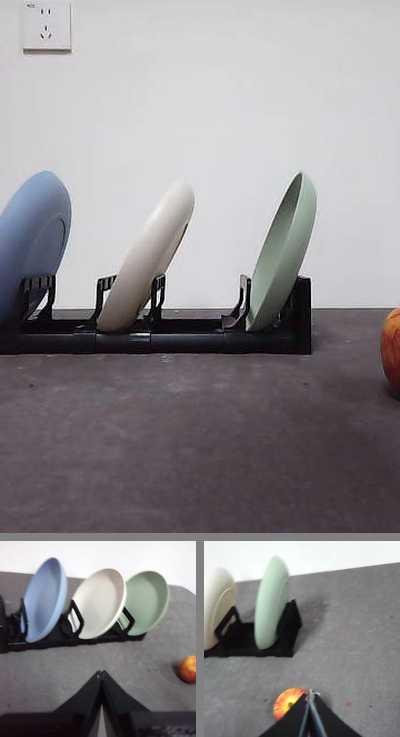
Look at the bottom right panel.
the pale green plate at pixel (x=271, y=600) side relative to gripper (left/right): left
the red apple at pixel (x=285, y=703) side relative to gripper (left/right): left
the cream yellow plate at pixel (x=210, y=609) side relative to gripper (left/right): left
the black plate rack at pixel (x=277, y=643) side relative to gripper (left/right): left
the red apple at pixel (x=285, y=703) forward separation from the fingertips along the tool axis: 18.1 cm
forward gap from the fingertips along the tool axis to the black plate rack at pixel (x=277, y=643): 36.1 cm
